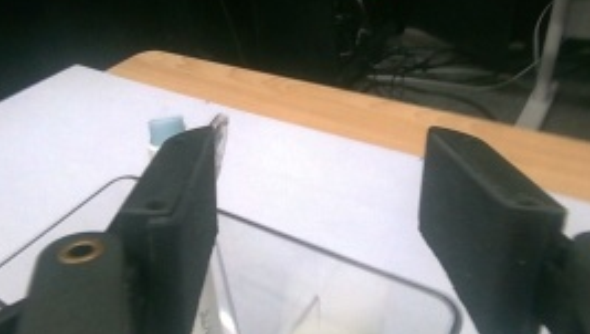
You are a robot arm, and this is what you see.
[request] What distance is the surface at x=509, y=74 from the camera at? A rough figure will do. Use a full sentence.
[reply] The surface at x=509, y=74 lies at roughly 1.69 m from the camera.
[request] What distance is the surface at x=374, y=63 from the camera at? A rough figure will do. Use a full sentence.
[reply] The surface at x=374, y=63 lies at roughly 1.91 m from the camera.
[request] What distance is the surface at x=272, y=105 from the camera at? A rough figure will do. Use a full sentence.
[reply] The surface at x=272, y=105 lies at roughly 0.45 m from the camera.
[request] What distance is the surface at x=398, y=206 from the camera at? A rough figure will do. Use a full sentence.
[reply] The surface at x=398, y=206 lies at roughly 0.31 m from the camera.
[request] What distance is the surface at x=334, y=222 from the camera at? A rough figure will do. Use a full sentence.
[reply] The surface at x=334, y=222 lies at roughly 0.30 m from the camera.
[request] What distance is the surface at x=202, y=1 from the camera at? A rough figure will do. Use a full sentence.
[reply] The surface at x=202, y=1 lies at roughly 1.32 m from the camera.
